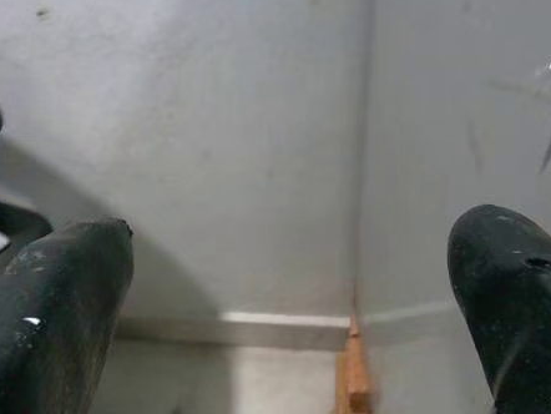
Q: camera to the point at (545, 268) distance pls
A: The camera is 7.4 centimeters from the point at (545, 268).
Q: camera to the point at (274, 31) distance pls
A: The camera is 60.1 centimeters from the point at (274, 31).
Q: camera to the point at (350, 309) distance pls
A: The camera is 88.9 centimeters from the point at (350, 309).
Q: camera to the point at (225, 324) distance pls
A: The camera is 93.4 centimeters from the point at (225, 324).
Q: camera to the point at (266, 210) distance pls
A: The camera is 77.5 centimeters from the point at (266, 210).
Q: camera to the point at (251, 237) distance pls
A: The camera is 80.9 centimeters from the point at (251, 237).
